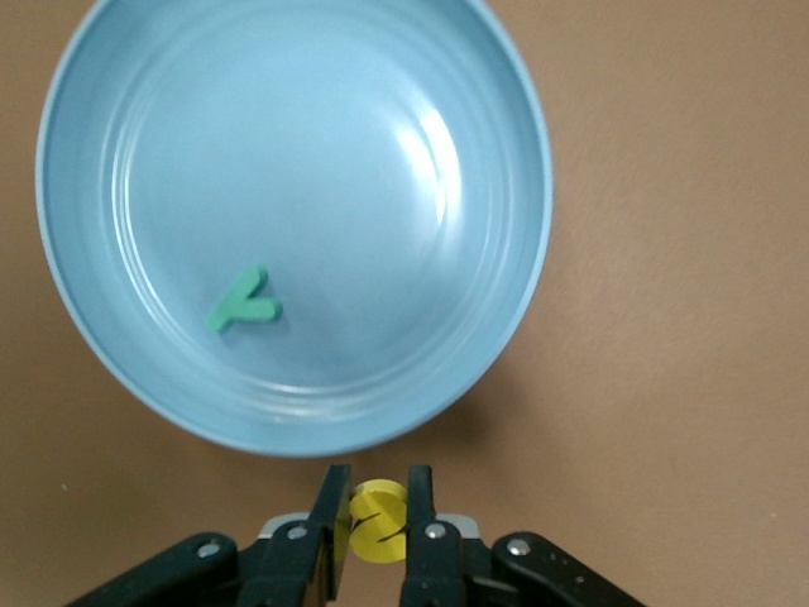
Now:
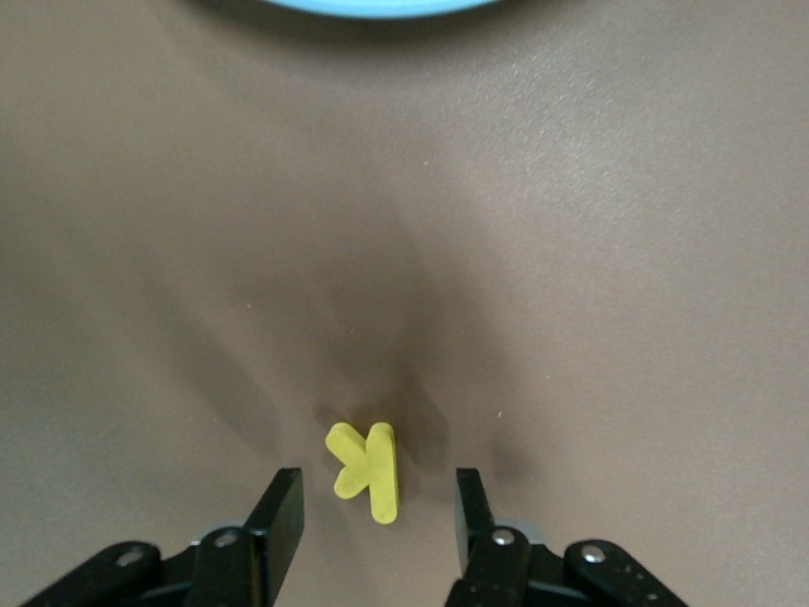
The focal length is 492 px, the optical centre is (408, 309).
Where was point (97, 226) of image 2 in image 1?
[141, 537]
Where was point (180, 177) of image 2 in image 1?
[194, 507]
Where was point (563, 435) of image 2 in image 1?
out of view
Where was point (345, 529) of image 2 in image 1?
out of view
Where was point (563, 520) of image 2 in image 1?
out of view
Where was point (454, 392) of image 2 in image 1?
out of view
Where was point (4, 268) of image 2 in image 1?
[80, 564]
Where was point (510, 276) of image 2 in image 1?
hidden
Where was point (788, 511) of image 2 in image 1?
out of view
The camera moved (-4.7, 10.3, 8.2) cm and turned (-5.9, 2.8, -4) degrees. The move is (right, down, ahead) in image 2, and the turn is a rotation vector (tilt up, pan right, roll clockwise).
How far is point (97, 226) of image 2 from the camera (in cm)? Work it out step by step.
Same point in image 1: (141, 537)
Lens distortion: small
With the camera's turn undone = (141, 537) rotated by (5.9, -2.8, 4) degrees = (107, 464)
Disparity in y = 464 - 226 = 238 px
Pixels from centre = 464 - 309 = 155 px
Depth = (focal length * move down - pixels from centre * move ahead) / disparity = (492 * 10.3 - 155 * 8.2) / 238 = (5067.6 - 1271) / 238 = 3796.6 / 238 = 16.0 cm
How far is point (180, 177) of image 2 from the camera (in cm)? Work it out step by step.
Same point in image 1: (194, 507)
Lens distortion: small
With the camera's turn undone = (194, 507) rotated by (5.9, -2.8, 4) degrees = (161, 438)
Disparity in y = 438 - 177 = 261 px
Pixels from centre = 438 - 309 = 129 px
Depth = (focal length * move down - pixels from centre * move ahead) / disparity = (492 * 10.3 - 129 * 8.2) / 261 = (5067.6 - 1057.8) / 261 = 4009.8 / 261 = 15.4 cm
